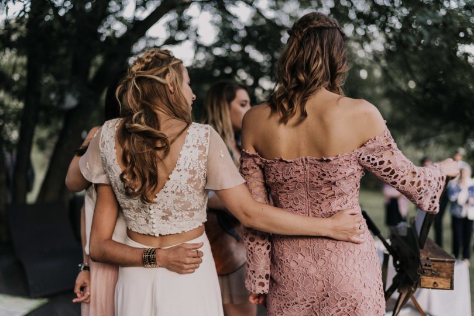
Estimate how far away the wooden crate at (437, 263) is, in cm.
237.1
